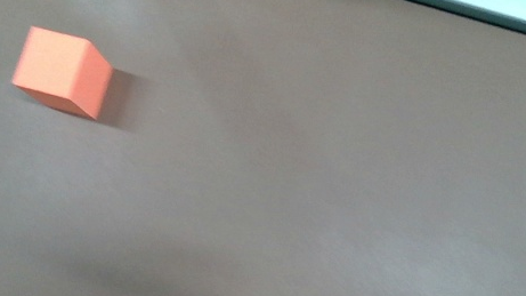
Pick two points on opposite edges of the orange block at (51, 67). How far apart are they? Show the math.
Physical size ≈ 8.6 cm
Edge pixels: (20, 57), (107, 86)
Size in the image = √((107 - 20)² + (86 - 57)²) = 92 px
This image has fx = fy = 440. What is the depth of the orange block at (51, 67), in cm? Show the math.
Distance from the camera = focal length × physical size / size in the image = 440 × 8.6 / 92 = 41.1 cm
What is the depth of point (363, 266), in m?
0.429
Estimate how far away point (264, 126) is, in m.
0.454
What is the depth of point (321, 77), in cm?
45.6
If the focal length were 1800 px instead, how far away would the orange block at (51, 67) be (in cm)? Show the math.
Distance from the camera = focal length × physical size / size in the image = 1800 × 8.6 / 92 = 168.3 cm
